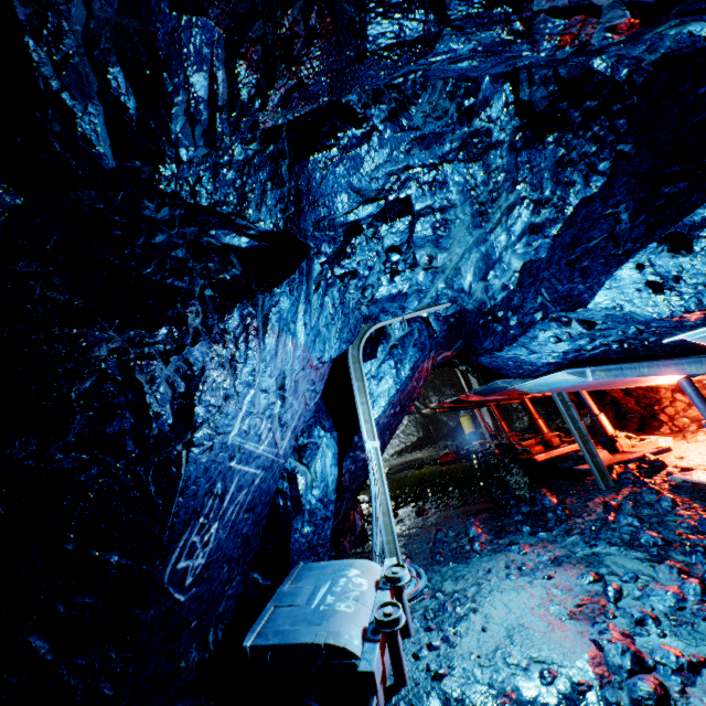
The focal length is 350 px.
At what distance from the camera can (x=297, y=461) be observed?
4535 mm

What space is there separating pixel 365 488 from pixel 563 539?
10727mm

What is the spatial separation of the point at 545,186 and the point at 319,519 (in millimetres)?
4616

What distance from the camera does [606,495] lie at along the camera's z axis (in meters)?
5.62

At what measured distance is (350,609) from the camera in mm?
3324

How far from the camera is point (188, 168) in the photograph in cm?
251

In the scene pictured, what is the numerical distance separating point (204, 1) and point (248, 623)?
5.32m

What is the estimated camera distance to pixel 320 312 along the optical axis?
4.05m

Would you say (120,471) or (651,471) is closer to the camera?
(120,471)

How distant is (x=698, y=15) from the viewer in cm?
111

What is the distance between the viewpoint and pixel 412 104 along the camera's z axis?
264cm

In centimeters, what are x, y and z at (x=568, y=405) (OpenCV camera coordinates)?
(380, 92, 622)

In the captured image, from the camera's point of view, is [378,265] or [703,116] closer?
[703,116]

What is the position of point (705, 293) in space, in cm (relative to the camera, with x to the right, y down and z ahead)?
(263, -44, 263)

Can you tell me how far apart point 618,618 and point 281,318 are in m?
4.17

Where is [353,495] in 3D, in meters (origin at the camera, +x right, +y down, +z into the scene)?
(0.01, 2.60, 6.43)

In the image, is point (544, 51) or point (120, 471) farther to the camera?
point (120, 471)

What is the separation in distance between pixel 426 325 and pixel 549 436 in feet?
22.3

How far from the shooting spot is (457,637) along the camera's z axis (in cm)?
344

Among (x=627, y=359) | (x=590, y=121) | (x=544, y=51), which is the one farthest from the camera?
(x=627, y=359)

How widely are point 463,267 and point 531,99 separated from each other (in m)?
1.96

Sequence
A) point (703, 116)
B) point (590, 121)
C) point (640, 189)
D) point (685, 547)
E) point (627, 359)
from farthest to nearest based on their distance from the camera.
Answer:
point (627, 359) → point (685, 547) → point (590, 121) → point (640, 189) → point (703, 116)

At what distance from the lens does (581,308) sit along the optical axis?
11.6 feet
